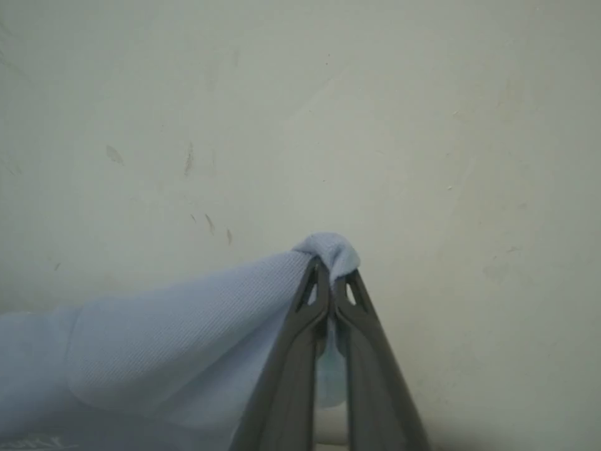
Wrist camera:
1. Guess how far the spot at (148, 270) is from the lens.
The distance from the camera to the spot at (148, 270) is 12.8 in.
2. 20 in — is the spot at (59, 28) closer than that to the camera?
yes
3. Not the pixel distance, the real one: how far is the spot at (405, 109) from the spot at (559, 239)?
In the real scene, the spot at (405, 109) and the spot at (559, 239) are separated by 7.6 in, point to point.
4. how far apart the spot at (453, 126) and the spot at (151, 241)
A string stretched from the spot at (453, 126) to the spot at (151, 241) would measure 11.2 in.
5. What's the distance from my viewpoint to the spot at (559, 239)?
Along the camera's viewing axis, the spot at (559, 239) is 10.2 in out.
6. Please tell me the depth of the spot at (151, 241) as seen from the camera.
Along the camera's viewing axis, the spot at (151, 241) is 12.1 in out.
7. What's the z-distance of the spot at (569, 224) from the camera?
Seen from the camera, the spot at (569, 224) lies at a depth of 9.9 in.
